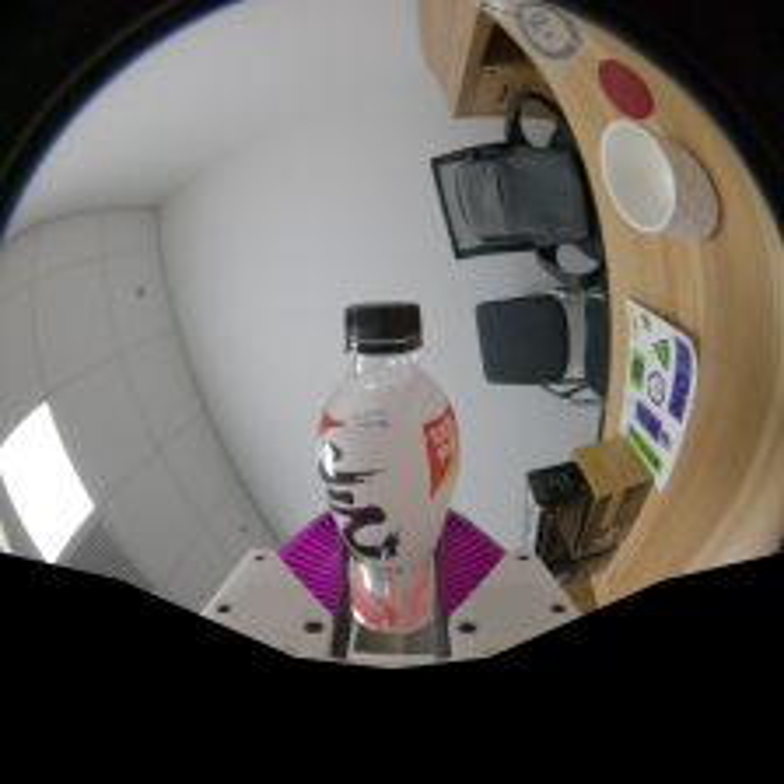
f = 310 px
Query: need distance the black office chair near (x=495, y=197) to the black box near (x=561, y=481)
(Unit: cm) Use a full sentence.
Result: The segment joining the black office chair near (x=495, y=197) and the black box near (x=561, y=481) has a length of 83.8cm.
